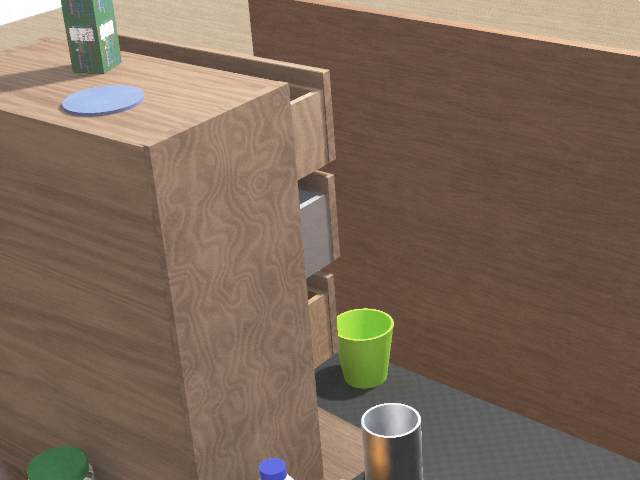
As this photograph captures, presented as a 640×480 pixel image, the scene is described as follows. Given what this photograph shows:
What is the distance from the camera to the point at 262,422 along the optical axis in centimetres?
135.8

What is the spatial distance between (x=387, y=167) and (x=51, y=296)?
0.701 meters

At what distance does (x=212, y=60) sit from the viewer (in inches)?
56.59

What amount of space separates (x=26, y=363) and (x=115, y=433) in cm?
15.8

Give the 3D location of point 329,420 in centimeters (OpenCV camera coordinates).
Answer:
(1.3, 24.6, 159.7)

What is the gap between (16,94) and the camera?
1.290m

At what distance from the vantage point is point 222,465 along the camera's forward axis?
51.87 inches

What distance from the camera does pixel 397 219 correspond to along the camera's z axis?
189.5 centimetres

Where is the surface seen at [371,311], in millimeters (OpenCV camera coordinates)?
(74, 103, 1685)

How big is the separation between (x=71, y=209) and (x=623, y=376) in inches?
34.51

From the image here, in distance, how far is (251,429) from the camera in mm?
1344

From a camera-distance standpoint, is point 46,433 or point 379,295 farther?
point 379,295

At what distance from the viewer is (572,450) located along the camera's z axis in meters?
1.499

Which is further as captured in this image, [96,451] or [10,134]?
[96,451]

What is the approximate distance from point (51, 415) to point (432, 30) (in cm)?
76.4

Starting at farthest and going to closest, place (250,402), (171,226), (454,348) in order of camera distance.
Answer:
(454,348) > (250,402) > (171,226)

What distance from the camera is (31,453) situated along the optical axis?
4.959 feet
